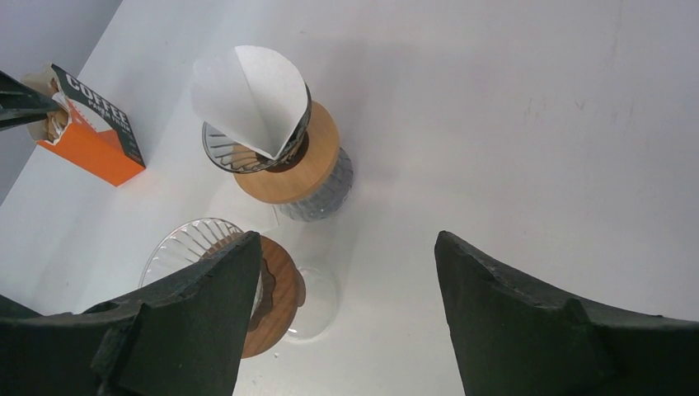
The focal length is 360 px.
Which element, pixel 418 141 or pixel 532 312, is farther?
pixel 418 141

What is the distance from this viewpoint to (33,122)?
426mm

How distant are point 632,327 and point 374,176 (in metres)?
0.41

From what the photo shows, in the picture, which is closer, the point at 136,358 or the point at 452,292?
the point at 136,358

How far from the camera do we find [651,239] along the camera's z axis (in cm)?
34.9

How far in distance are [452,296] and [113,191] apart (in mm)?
599

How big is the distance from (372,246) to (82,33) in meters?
0.78

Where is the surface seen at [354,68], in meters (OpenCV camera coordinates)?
(0.002, -0.188, 0.516)

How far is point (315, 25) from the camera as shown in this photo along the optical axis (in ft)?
1.86

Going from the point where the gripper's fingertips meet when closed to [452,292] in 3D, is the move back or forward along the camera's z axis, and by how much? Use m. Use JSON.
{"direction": "back", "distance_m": 0.026}

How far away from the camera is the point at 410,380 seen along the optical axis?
1.189 ft

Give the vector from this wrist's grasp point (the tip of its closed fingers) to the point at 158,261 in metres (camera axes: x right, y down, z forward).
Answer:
(-0.141, 0.029, 0.110)

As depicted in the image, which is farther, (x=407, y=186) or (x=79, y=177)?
(x=79, y=177)

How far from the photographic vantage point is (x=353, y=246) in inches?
16.78

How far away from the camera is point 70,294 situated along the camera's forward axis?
0.51 m

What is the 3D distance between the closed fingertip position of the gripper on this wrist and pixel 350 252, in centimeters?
27.9

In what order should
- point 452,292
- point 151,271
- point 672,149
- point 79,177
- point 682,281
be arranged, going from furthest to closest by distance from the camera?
point 79,177 → point 672,149 → point 682,281 → point 151,271 → point 452,292

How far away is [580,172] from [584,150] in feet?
0.09

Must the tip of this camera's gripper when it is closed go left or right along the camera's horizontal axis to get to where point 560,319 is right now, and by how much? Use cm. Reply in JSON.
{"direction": "right", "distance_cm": 3.9}

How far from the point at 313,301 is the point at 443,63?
1.157ft

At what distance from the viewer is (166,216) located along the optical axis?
0.51 m

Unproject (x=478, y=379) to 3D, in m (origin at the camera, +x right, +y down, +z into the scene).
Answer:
(0.036, 0.052, 0.101)

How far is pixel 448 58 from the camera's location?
48.2 centimetres

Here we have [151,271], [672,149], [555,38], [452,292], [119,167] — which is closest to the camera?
[452,292]

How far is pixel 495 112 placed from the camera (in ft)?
1.44

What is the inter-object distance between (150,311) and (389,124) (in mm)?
428

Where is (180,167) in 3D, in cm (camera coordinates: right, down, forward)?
(-26.0, -4.6, 53.6)
